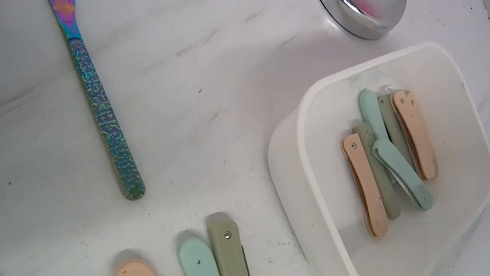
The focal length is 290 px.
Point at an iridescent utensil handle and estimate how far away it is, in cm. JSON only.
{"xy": [133, 186], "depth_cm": 18.6}
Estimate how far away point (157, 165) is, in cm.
20.2
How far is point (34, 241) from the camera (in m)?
0.162
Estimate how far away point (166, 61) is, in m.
0.217
